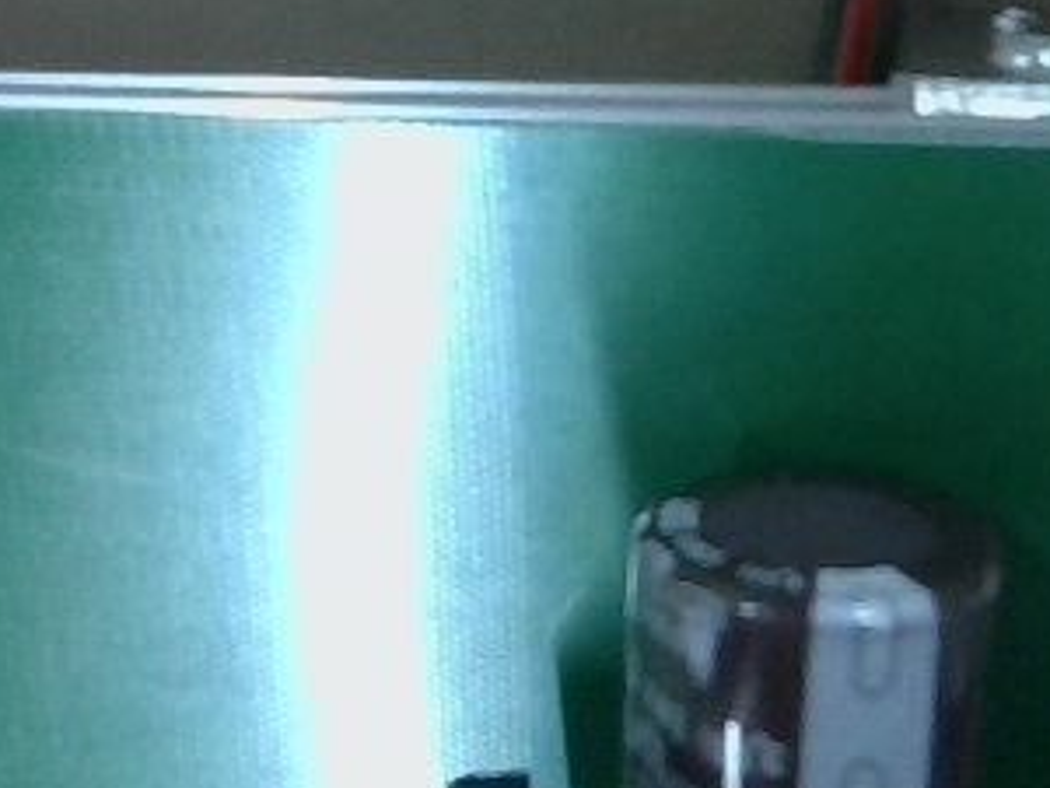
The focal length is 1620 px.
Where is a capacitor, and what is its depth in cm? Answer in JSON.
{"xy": [803, 611], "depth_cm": 12.3}
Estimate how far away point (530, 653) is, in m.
0.16
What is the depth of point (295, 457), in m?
0.16
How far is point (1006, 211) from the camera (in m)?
0.14
